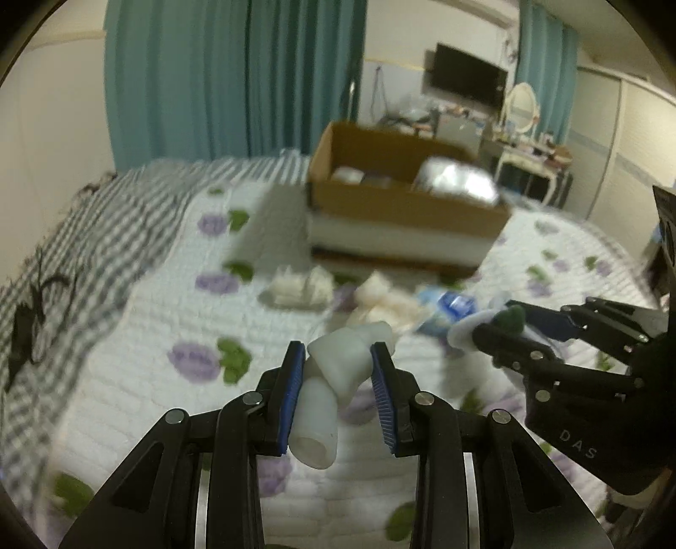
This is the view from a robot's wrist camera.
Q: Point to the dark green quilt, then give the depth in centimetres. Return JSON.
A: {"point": null, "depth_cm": null}
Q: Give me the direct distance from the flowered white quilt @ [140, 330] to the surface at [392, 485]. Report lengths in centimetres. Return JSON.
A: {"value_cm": 23.7}
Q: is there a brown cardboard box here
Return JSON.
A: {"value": true}
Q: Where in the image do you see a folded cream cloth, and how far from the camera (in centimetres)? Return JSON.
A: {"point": [300, 287], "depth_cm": 24.1}
